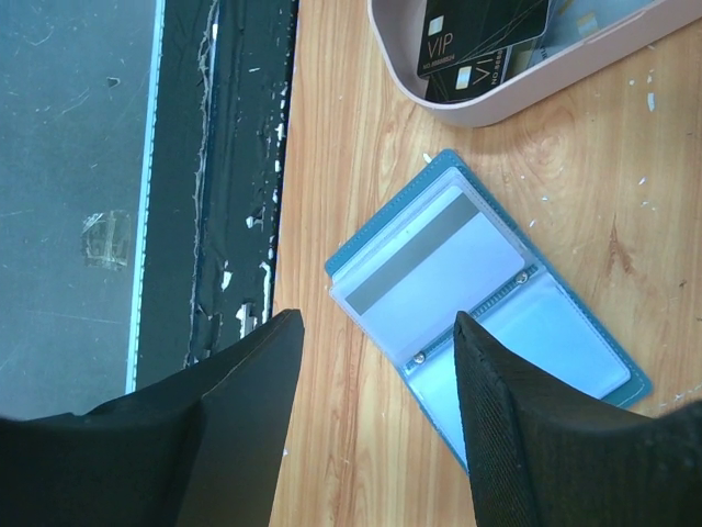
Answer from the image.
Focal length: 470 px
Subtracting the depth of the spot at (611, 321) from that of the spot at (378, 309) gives 3.6 cm.
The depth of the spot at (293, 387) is 13.8 cm.
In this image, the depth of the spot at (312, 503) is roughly 29.9 cm.
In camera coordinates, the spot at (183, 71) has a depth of 35.7 cm.
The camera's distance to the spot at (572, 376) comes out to 21.6 cm.
